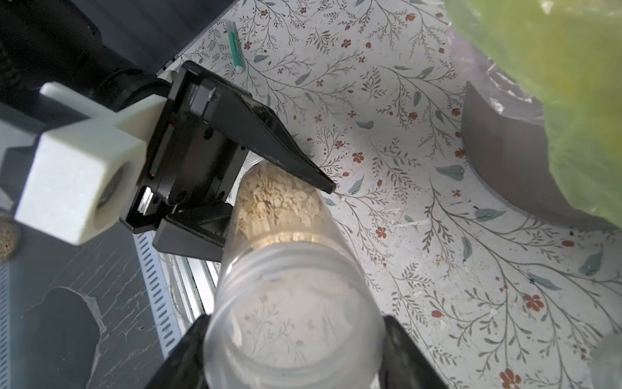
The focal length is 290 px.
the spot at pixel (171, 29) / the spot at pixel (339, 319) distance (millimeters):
743
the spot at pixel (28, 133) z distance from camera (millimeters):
75
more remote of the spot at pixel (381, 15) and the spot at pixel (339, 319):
spot at pixel (381, 15)
